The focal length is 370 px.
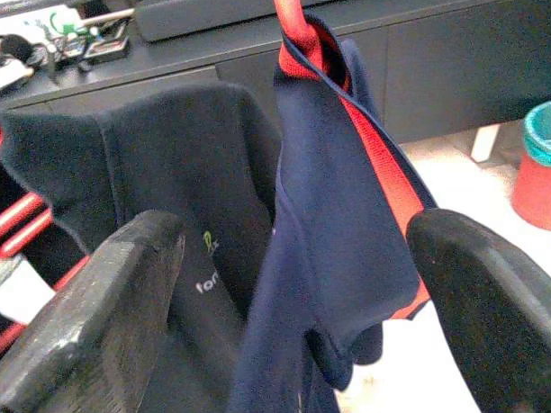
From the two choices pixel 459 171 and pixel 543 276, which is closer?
pixel 543 276

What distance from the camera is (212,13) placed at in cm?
81.4

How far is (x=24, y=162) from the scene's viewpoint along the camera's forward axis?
0.161 metres

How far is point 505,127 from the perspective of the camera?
1.063 m

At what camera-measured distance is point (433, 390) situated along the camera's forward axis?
0.730 meters

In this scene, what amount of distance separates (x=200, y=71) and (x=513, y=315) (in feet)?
2.543

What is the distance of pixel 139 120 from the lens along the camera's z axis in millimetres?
222

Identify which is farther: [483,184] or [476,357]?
[483,184]

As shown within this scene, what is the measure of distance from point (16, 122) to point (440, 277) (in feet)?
0.584

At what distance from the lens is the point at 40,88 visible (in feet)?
2.518

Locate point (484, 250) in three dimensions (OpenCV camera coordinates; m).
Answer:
(0.041, 0.009, 0.071)

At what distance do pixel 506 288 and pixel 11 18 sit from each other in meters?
1.299

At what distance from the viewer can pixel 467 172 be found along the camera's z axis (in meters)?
1.127

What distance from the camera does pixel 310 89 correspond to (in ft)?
0.513

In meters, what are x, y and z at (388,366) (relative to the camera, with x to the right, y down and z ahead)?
(0.241, 0.342, 0.776)

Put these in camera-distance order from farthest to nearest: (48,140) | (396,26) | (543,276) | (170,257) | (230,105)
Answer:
(396,26)
(230,105)
(48,140)
(170,257)
(543,276)

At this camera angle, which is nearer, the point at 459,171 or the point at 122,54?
the point at 122,54

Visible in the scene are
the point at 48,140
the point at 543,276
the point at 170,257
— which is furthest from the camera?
the point at 48,140

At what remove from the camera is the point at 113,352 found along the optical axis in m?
0.062

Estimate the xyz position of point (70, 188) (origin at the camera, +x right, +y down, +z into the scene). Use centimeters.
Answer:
(-10.1, -0.9, 17.9)

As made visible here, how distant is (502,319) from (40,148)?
18.6cm

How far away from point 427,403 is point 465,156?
30.97 inches
